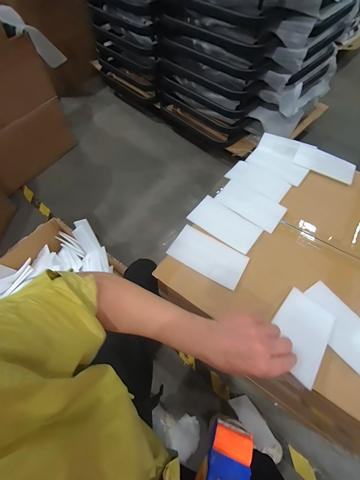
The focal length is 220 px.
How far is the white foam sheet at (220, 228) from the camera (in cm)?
46.8
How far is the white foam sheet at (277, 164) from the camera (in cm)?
56.6
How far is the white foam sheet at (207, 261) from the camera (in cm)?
42.4
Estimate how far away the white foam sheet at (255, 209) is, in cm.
49.8
